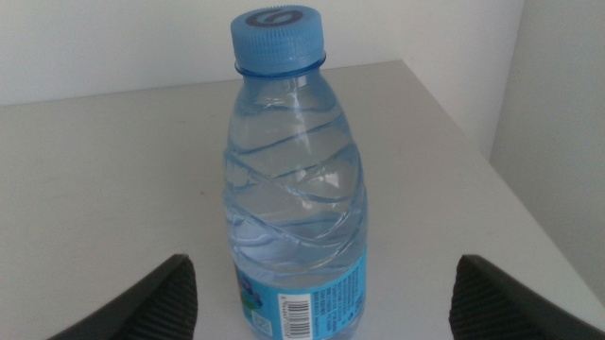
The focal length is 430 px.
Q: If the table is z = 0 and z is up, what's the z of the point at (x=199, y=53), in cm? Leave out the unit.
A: 3.7
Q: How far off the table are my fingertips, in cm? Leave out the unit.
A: 11.5
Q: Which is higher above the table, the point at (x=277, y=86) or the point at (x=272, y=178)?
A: point at (x=277, y=86)
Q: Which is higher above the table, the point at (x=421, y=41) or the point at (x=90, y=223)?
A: point at (x=421, y=41)
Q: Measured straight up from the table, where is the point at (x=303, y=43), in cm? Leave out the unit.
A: 16.3
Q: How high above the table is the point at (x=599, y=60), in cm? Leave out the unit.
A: 4.4
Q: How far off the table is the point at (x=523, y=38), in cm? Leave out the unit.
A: 2.3
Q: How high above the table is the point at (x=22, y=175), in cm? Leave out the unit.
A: 0.0
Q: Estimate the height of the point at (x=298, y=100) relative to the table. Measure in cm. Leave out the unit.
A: 14.4
